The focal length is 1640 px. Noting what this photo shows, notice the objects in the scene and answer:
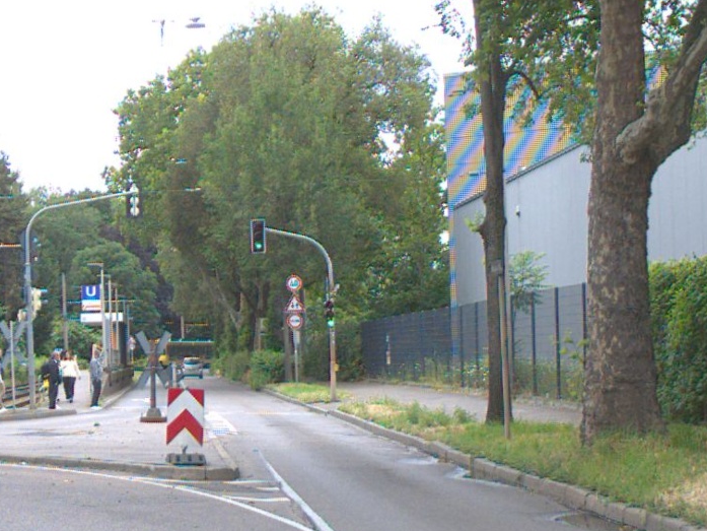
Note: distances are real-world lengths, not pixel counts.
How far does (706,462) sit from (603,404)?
6.40ft

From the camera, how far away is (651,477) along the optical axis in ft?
54.7

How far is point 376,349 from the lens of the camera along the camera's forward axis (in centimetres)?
7134

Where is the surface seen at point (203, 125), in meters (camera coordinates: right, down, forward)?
(-6.99, -6.23, 76.33)

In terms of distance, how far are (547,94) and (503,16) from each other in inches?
286

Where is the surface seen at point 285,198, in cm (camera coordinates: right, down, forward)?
(-281, -261, 6751)

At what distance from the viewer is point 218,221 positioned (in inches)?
2971

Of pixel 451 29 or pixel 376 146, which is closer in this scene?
pixel 451 29

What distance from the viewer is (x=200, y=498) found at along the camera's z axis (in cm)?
1805

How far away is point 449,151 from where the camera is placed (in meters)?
71.5

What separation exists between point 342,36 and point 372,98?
4354 mm

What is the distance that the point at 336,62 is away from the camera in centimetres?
7896

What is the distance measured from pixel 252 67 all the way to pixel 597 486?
52.8 metres

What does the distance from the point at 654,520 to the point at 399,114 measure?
2314 inches

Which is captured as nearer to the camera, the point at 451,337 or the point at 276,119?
the point at 451,337

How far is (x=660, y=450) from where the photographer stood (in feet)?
60.5

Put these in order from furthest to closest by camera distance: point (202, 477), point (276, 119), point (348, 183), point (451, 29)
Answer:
point (348, 183)
point (276, 119)
point (451, 29)
point (202, 477)

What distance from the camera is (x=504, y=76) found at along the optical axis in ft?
93.5

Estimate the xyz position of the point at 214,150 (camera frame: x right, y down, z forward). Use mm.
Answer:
(-5876, -4595, 69001)

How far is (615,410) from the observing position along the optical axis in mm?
19405

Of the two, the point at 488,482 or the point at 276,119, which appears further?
the point at 276,119

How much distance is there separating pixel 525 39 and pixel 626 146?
521 centimetres

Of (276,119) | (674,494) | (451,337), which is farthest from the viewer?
(276,119)
